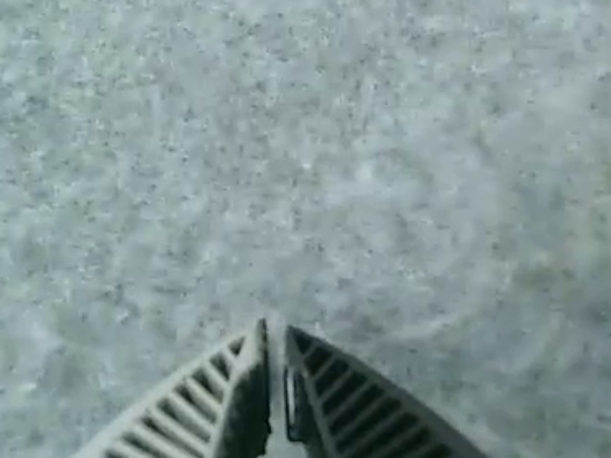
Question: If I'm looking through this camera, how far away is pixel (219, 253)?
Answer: 16.0 centimetres

